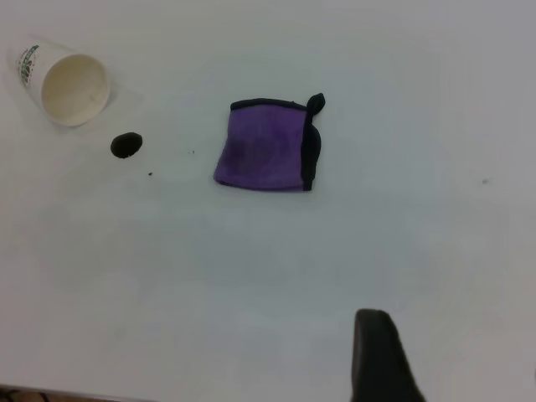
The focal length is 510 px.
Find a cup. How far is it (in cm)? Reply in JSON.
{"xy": [65, 79], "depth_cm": 59.2}
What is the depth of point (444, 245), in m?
0.523
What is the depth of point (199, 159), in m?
0.592
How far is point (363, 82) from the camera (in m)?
0.623
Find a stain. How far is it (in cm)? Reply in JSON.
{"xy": [127, 144], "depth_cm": 61.1}
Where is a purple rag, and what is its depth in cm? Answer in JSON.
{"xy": [270, 154], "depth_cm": 58.5}
